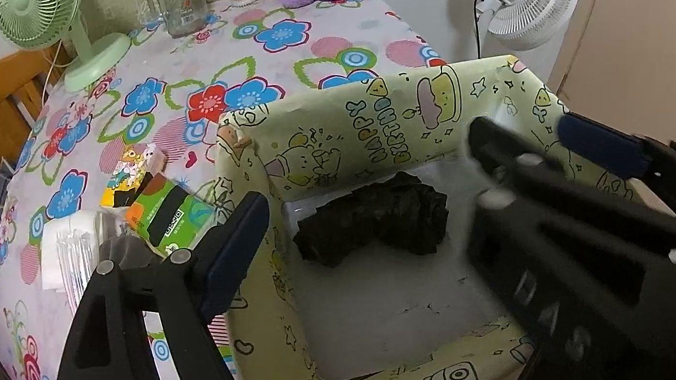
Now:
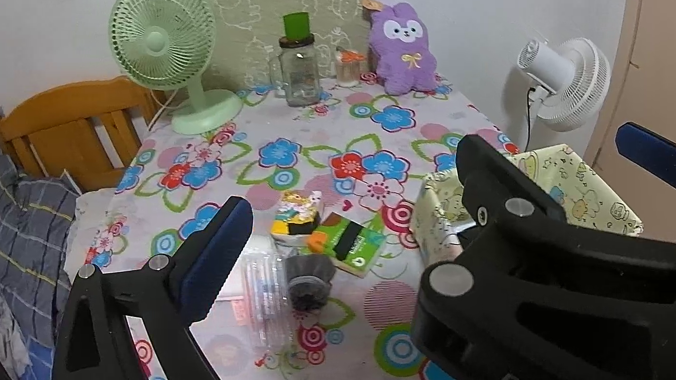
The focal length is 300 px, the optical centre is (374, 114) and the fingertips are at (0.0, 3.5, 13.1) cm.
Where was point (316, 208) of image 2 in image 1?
[146, 168]
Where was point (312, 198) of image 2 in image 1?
[145, 154]
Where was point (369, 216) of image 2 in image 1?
[212, 175]
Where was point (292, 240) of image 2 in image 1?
[119, 215]
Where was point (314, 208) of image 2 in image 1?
[144, 168]
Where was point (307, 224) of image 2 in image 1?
[131, 191]
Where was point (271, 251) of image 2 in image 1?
[91, 230]
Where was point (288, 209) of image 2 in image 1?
[119, 171]
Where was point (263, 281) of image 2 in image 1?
[77, 272]
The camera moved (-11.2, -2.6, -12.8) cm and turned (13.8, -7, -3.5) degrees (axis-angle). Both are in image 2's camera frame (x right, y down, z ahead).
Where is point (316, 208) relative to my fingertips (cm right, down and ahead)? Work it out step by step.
In image 1: (146, 168)
Lens distortion: too large to triangulate
Depth by eye ~ 34.1 cm
Right of the camera ~ -7.0 cm
Down from the camera ~ 11.2 cm
Offset = (right, down, depth) - fingertips = (-7.0, 11.2, 34.1) - (0.0, 3.5, 13.1) = (-7.0, 7.7, 21.0) cm
Between the fingers? no
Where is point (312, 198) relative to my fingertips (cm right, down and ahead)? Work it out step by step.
In image 1: (145, 154)
Lens distortion: too large to triangulate
Depth by eye ~ 35.7 cm
Right of the camera ~ -7.7 cm
Down from the camera ~ 10.4 cm
Offset = (right, down, depth) - fingertips = (-7.7, 10.4, 35.7) - (0.0, 3.5, 13.1) = (-7.7, 6.9, 22.6) cm
Between the fingers? no
